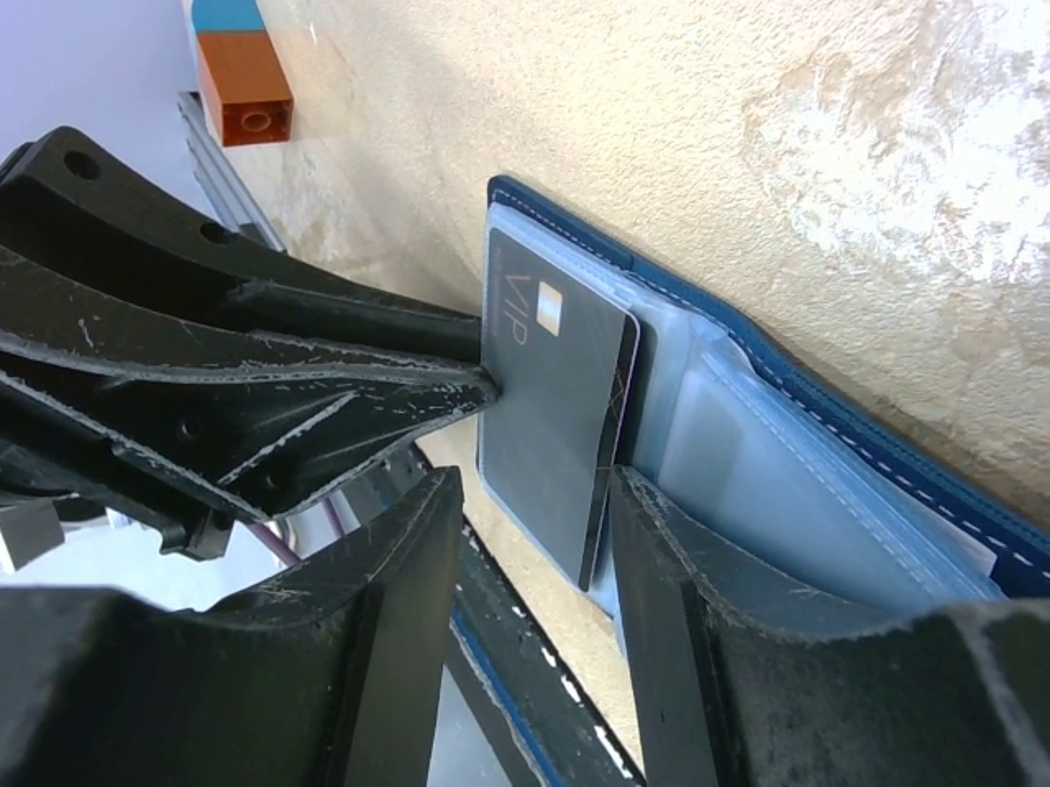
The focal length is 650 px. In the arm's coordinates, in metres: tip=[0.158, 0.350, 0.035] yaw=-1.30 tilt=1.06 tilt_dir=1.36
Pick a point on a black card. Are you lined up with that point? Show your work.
Black card: at (560, 345)
Going straight down, the gripper lands at: (581, 464)
Gap right in the picture ≈ -0.007 m
Gap up in the picture ≈ 0.028 m
Picture right, in the arm's axes = (cos(yaw), sin(yaw)) = (cos(-1.30), sin(-1.30)) = (0.267, -0.964)
Picture up, in the arm's axes = (-sin(yaw), cos(yaw)) = (0.964, 0.267)
Move = gap right × picture right + gap up × picture up = -0.007 × (0.267, -0.964) + 0.028 × (0.964, 0.267) = (0.025, 0.014) m
Goal = tip + move = (0.158, 0.350) + (0.025, 0.014) = (0.183, 0.364) m
Distance to move = √(0.025² + 0.014²) = 0.029 m
Lined up (within 0.02 m)? 0.029 ≥ 0.02, so no
